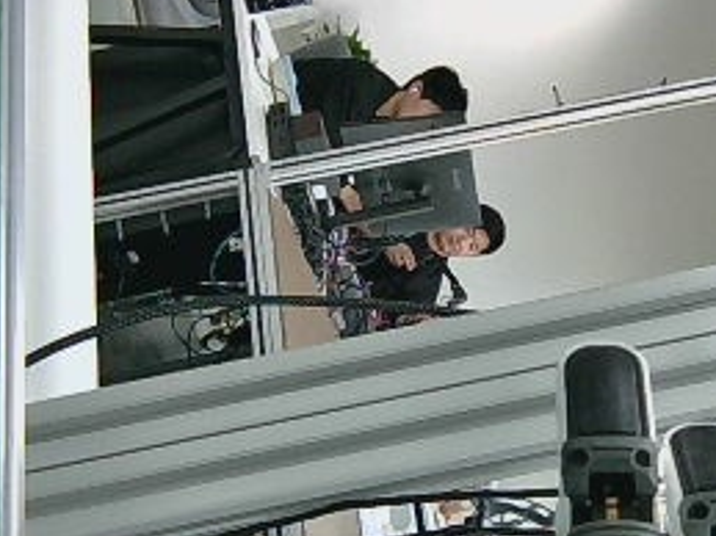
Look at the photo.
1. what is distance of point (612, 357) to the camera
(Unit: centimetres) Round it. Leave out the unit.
26
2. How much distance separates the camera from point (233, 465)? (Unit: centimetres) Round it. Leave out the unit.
49
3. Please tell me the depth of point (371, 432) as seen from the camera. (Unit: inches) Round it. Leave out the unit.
19
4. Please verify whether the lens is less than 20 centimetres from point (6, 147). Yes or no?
no
